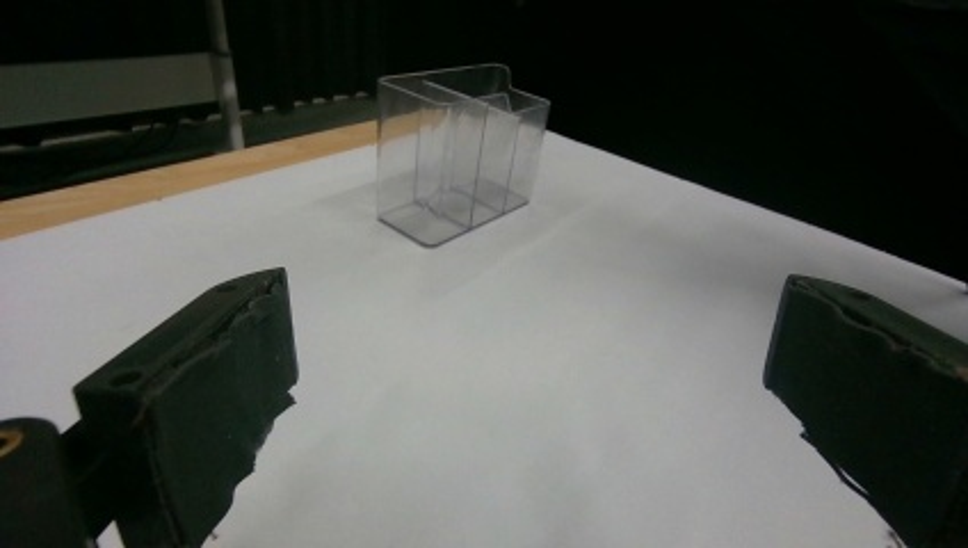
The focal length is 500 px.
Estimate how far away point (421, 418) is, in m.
0.228
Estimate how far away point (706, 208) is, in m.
0.468
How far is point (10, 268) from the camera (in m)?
0.275
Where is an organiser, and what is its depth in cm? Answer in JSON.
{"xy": [462, 124], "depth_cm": 31.2}
